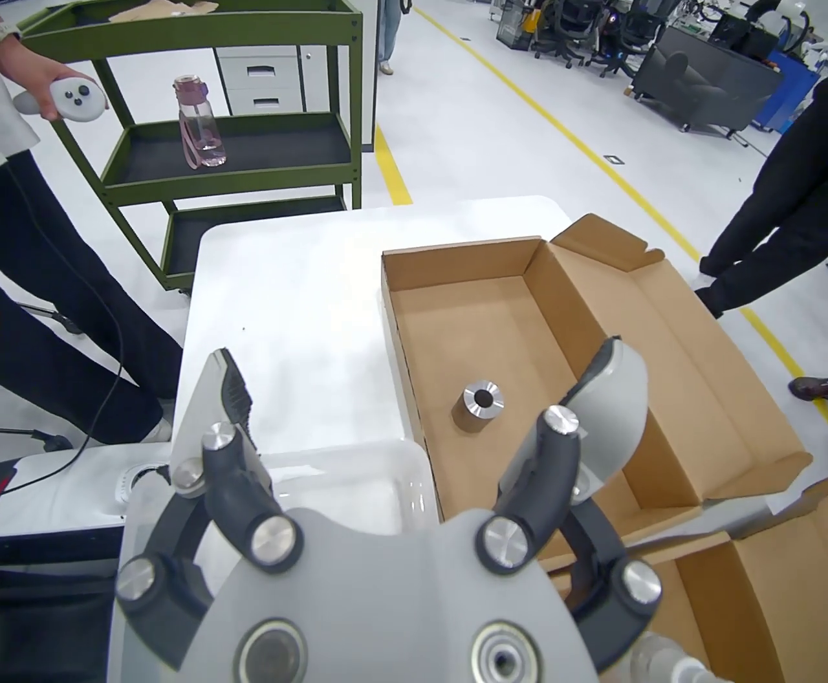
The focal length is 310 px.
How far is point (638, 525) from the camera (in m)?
0.230
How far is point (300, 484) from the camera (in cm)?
28.7
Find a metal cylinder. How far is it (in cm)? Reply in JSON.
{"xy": [479, 404], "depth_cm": 29.3}
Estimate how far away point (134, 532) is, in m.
0.182
